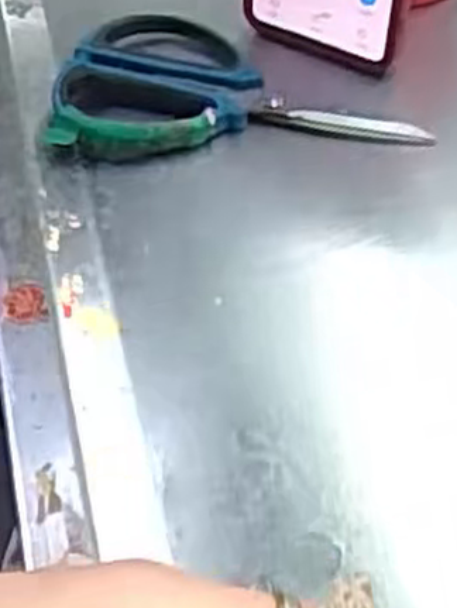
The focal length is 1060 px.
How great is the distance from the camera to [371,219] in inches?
16.61

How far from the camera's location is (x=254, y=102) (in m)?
0.46

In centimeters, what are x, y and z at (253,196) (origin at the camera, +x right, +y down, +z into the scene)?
(1.0, -4.4, 43.2)

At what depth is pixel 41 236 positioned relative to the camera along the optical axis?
1.381 feet

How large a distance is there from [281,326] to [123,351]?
5.9 centimetres

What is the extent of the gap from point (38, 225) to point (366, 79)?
163 mm

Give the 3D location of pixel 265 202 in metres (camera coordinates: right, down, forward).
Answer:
(0.015, -0.042, 0.430)

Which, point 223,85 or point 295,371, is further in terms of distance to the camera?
point 223,85

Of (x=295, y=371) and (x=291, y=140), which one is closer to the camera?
(x=295, y=371)

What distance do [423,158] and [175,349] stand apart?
139 millimetres

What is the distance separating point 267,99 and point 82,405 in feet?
0.54

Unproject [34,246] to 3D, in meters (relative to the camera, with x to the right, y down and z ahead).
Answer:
(-0.076, -0.023, 0.418)

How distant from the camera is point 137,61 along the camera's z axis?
47.9 cm

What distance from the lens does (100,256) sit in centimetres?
42.3

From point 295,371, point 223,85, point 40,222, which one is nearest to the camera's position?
point 295,371

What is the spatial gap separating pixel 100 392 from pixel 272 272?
0.08 meters

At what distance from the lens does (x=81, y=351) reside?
389mm

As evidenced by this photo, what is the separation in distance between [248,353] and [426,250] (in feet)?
0.27

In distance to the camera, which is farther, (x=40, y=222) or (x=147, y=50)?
(x=147, y=50)

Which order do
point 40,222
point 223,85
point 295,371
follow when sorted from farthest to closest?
point 223,85, point 40,222, point 295,371

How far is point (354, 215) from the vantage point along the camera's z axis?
42.5 centimetres

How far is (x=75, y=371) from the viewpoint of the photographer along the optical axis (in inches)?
15.01

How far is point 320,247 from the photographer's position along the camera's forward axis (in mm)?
413
